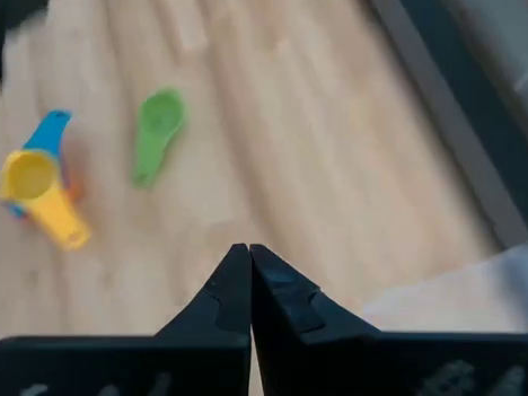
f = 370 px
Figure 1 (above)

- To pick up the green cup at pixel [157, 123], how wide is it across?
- 50 millimeters.
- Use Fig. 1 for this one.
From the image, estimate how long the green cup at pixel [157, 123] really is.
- 126 millimeters.
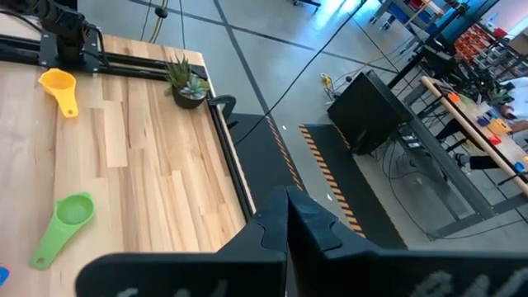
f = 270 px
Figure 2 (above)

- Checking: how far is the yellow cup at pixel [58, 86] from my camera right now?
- 642 millimeters.
